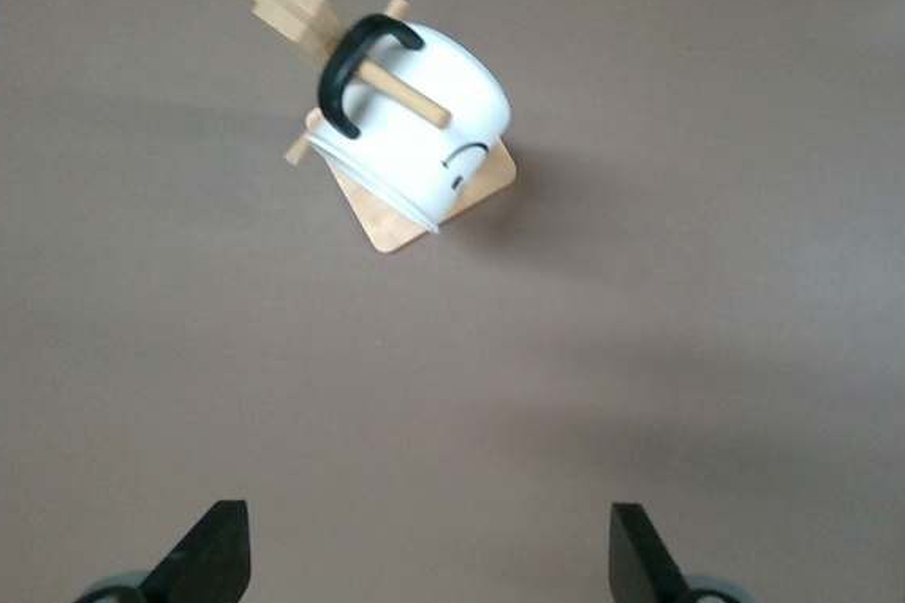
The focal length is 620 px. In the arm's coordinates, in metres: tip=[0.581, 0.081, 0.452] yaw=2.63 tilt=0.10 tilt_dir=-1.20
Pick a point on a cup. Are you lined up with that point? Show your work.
Cup: pixel (416, 163)
Spot straight below the gripper: (495, 354)
Gap right in the image ≈ -0.028 m
Gap up in the image ≈ 0.134 m
Image right, in the arm's axes = (cos(yaw), sin(yaw)) = (cos(2.63), sin(2.63)) = (-0.872, 0.490)
Image up, in the arm's axes = (-sin(yaw), cos(yaw)) = (-0.490, -0.872)
Move = gap right · image right + gap up · image up = -0.028 · (-0.872, 0.490) + 0.134 · (-0.490, -0.872) = (-0.041, -0.131) m
New position = tip + move = (0.581, 0.081) + (-0.041, -0.131) = (0.540, -0.050) m
Length of the move = √((-0.041)² + (-0.131)²) = 0.137 m
Lined up (within 0.02 m)? 0.137 ≥ 0.02, so no
